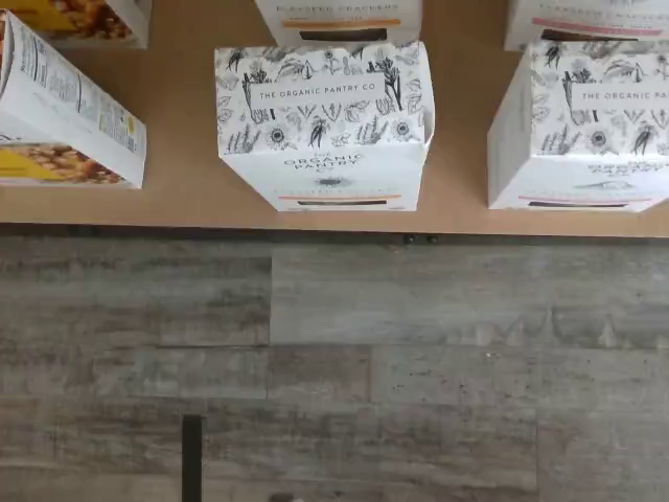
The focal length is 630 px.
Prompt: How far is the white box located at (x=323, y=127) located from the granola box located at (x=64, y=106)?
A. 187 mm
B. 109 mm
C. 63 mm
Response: A

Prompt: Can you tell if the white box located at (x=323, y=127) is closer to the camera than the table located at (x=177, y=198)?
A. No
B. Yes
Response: B

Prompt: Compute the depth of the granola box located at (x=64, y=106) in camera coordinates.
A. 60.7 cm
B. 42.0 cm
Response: B

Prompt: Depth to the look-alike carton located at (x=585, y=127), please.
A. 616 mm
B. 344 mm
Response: B

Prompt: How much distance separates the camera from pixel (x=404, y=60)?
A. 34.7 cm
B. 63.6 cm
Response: A

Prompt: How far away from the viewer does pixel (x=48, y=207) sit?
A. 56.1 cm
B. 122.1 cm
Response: A

